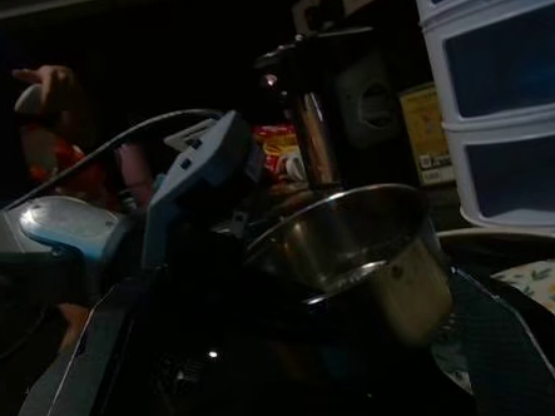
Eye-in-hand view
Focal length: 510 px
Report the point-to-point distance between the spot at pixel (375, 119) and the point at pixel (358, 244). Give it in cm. 38.8 centimetres
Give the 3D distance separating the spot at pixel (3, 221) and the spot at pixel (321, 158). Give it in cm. 53.9 centimetres
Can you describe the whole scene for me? This is a dim, cluttered view with a shiny metal bowl or pot near the middle and a blue-grey device-like object beside it. White-framed drawers with dark fronts stand at the upper right, next to a yellowish box. Dark gripper parts fill much of the bottom, and a person's hand seems to be raised in the shadows on the left.
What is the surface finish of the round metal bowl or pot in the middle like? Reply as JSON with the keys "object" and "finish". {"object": "round metal bowl or pot", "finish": "smooth and shiny"}
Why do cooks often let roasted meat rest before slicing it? Resting helps the meat hold on to its juices when it is cut.
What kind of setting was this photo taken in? It is a dark, cluttered indoor space with household items packed close together.
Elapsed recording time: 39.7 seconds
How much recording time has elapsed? 39.7 seconds
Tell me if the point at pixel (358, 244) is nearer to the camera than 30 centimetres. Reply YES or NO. NO
